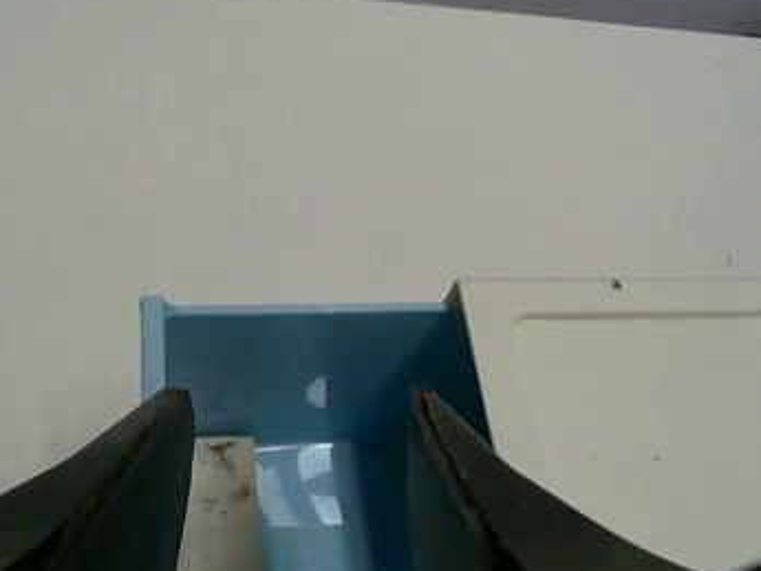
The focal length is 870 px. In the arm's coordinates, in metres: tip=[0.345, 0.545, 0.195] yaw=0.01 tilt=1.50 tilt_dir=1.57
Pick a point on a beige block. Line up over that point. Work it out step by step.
Beige block: at (217, 545)
Where the gripper would land: (246, 558)
Offset right in the image ≈ -0.007 m
Offset up in the image ≈ 0.002 m
Image right, in the arm's axes = (cos(yaw), sin(yaw)) = (cos(0.01), sin(0.01)) = (1.000, 0.010)
Image up, in the arm's axes = (-sin(yaw), cos(yaw)) = (-0.010, 1.000)
Move = offset right × image right + offset up × image up = -0.007 × (1.000, 0.010) + 0.002 × (-0.010, 1.000) = (-0.007, 0.002) m
New position = tip + move = (0.345, 0.545) + (-0.007, 0.002) = (0.338, 0.547) m
Distance to move = √((-0.007)² + 0.002²) = 0.007 m
Lined up before the move (within 0.02 m)? 0.007 < 0.02, so yes
